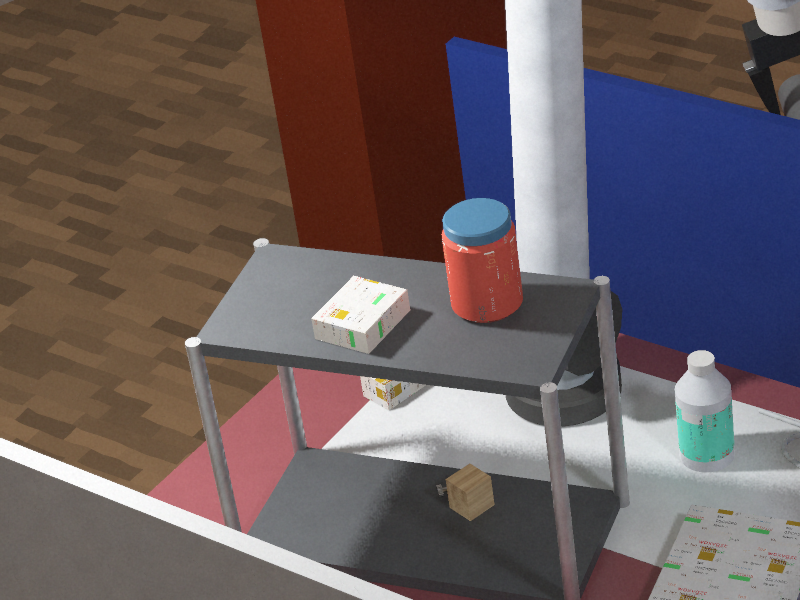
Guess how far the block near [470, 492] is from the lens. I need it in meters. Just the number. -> 2.73
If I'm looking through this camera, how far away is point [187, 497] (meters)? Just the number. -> 2.87
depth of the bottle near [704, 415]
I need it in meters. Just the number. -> 2.74
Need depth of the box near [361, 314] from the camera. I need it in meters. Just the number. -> 2.54
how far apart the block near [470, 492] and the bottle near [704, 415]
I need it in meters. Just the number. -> 0.28
